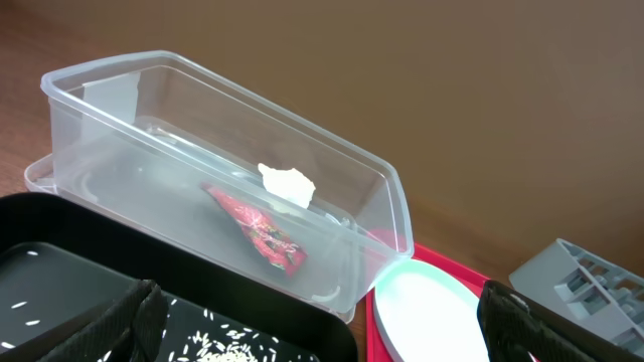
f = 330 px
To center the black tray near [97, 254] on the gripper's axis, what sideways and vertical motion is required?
left 17.0 centimeters, then down 8.5 centimeters

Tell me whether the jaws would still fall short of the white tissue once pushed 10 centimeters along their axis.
yes

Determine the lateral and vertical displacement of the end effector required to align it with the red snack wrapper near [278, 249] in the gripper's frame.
left 3.8 centimeters, then down 10.5 centimeters

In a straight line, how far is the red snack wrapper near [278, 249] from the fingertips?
approx. 19.2 centimeters

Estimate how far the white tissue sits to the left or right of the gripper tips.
left 4.1 centimeters

